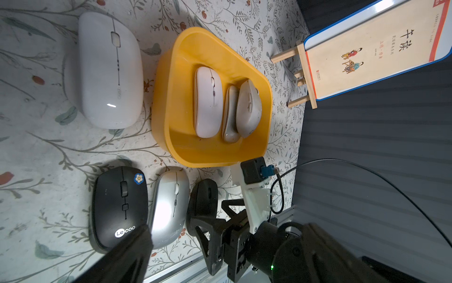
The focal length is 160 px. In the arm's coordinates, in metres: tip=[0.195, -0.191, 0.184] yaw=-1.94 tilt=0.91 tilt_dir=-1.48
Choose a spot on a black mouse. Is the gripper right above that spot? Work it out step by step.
Black mouse: at (120, 193)
Where the gripper would land: (133, 176)
Error right in the image: about -0.016 m
Error up in the image: about -0.014 m
Image right, in the arm's axes = (cos(yaw), sin(yaw)) = (cos(-1.94), sin(-1.94)) = (-0.361, -0.933)
Image up, in the arm's axes = (-sin(yaw), cos(yaw)) = (0.933, -0.361)
Move = error right * image right + error up * image up = -0.016 * (-0.361, -0.933) + (-0.014) * (0.933, -0.361) = (-0.007, 0.020) m
Target = tip + move = (0.195, -0.191) + (-0.007, 0.020) = (0.188, -0.171) m
Length of the move = sqrt((-0.007)^2 + 0.020^2) = 0.021 m
Lined up (within 0.02 m)? 0.021 >= 0.02, so no
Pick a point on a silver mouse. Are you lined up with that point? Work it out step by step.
Silver mouse: at (170, 203)
Where the gripper would land: (133, 176)
Error right in the image: about 0.044 m
Error up in the image: about -0.047 m
Image right, in the arm's axes = (cos(yaw), sin(yaw)) = (cos(-1.94), sin(-1.94)) = (-0.361, -0.933)
Image up, in the arm's axes = (-sin(yaw), cos(yaw)) = (0.933, -0.361)
Move = error right * image right + error up * image up = 0.044 * (-0.361, -0.933) + (-0.047) * (0.933, -0.361) = (-0.060, -0.024) m
Target = tip + move = (0.195, -0.191) + (-0.060, -0.024) = (0.135, -0.215) m
Length of the move = sqrt((-0.060)^2 + (-0.024)^2) = 0.065 m
Lined up (within 0.02 m)? 0.065 >= 0.02, so no
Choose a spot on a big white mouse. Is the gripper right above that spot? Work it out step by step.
Big white mouse: at (109, 49)
Where the gripper would land: (133, 176)
Error right in the image: about -0.019 m
Error up in the image: about 0.129 m
Image right, in the arm's axes = (cos(yaw), sin(yaw)) = (cos(-1.94), sin(-1.94)) = (-0.361, -0.933)
Image up, in the arm's axes = (-sin(yaw), cos(yaw)) = (0.933, -0.361)
Move = error right * image right + error up * image up = -0.019 * (-0.361, -0.933) + 0.129 * (0.933, -0.361) = (0.127, -0.029) m
Target = tip + move = (0.195, -0.191) + (0.127, -0.029) = (0.322, -0.220) m
Length of the move = sqrt(0.127^2 + (-0.029)^2) = 0.130 m
Lined up (within 0.02 m)? 0.130 >= 0.02, so no
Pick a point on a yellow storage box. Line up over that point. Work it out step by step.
Yellow storage box: at (198, 49)
Where the gripper would land: (133, 176)
Error right in the image: about 0.090 m
Error up in the image: about 0.159 m
Image right, in the arm's axes = (cos(yaw), sin(yaw)) = (cos(-1.94), sin(-1.94)) = (-0.361, -0.933)
Image up, in the arm's axes = (-sin(yaw), cos(yaw)) = (0.933, -0.361)
Move = error right * image right + error up * image up = 0.090 * (-0.361, -0.933) + 0.159 * (0.933, -0.361) = (0.116, -0.141) m
Target = tip + move = (0.195, -0.191) + (0.116, -0.141) = (0.311, -0.332) m
Length of the move = sqrt(0.116^2 + (-0.141)^2) = 0.183 m
Lined up to begin with (within 0.02 m)? 0.183 >= 0.02, so no
